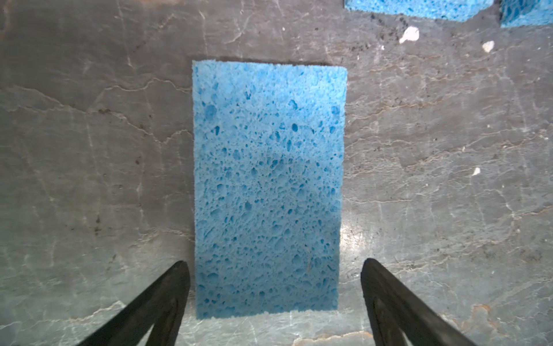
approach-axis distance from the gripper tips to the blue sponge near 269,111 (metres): 0.035
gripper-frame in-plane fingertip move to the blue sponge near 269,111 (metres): left by 0.002 and up by 0.067
